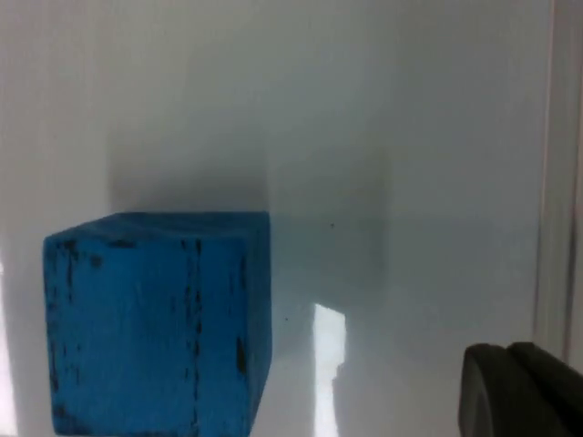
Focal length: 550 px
I'd like the distance from the camera to pixel [323, 320]. Tell me briefly.
That's 19.3 centimeters.
Tell me the distance from the viewpoint to pixel [31, 348]. Tell me briefly.
It's roughly 20.4 centimeters from the lens.
Range to pixel [419, 250]? Tell me briefly.
It's about 18.8 centimeters away.
What's the distance to pixel [321, 413] from the camera position? Tell me briefly.
Pixel [321, 413] sits about 19.6 centimeters away.
